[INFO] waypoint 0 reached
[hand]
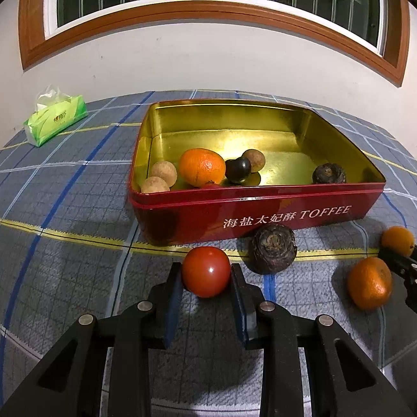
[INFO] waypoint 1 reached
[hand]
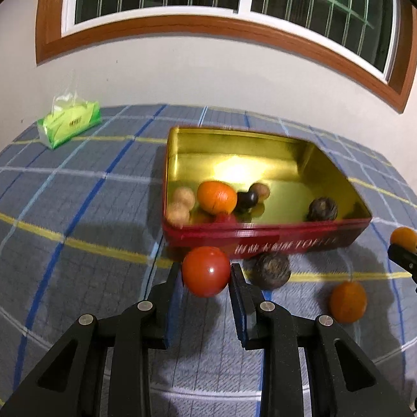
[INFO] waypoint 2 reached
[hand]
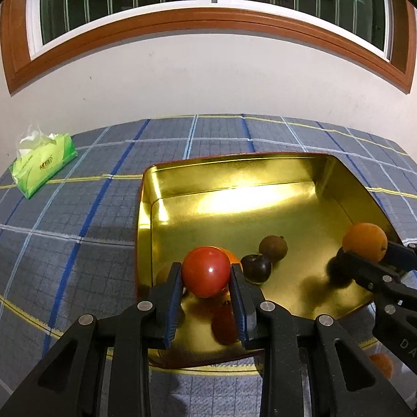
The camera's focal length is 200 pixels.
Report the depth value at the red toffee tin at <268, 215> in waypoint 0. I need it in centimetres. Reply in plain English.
Looks like 13.3 centimetres.

